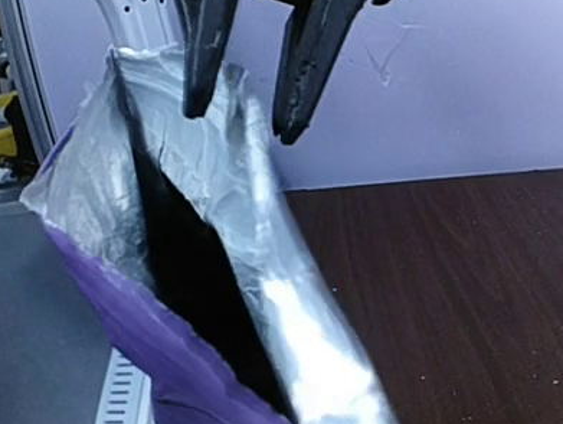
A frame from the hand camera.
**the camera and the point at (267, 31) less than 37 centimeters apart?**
no

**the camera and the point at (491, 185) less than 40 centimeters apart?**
no

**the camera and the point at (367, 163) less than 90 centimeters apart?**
yes

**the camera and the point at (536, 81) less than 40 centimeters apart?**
no

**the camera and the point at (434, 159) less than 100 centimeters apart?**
yes

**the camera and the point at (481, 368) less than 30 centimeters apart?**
no

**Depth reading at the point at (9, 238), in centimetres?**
approx. 63.9 centimeters

